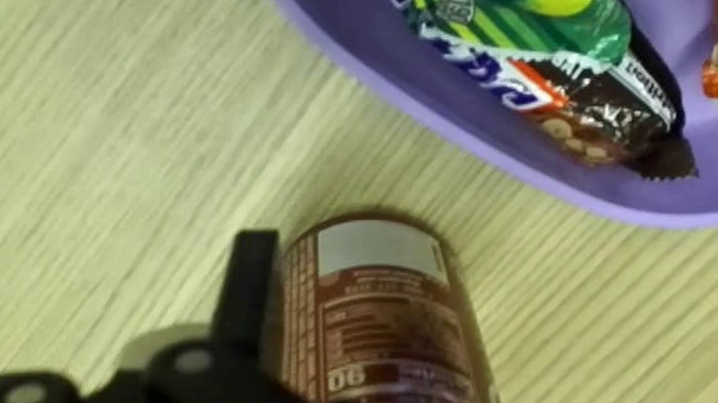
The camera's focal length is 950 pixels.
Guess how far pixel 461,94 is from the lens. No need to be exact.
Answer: ~24 cm
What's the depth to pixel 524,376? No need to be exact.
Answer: ~29 cm
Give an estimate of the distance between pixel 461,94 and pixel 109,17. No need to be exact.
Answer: ~9 cm
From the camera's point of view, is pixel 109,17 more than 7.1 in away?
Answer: yes
